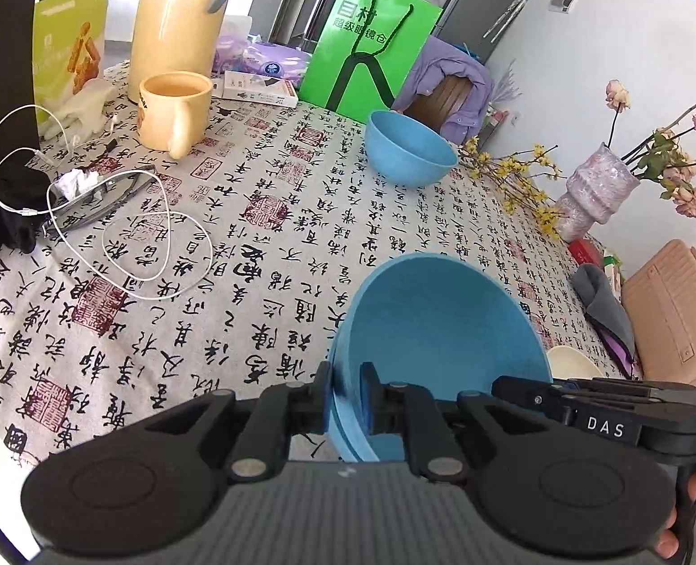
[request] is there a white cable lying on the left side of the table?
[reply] yes, there is
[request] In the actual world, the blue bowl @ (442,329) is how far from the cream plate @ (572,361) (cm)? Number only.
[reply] 26.7
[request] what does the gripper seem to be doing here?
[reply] picking up or moving a bowl
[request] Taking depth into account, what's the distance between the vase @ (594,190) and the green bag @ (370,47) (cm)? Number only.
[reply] 52.5
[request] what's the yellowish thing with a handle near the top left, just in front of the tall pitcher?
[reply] a mug
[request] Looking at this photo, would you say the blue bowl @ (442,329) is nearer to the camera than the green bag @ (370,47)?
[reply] Yes.
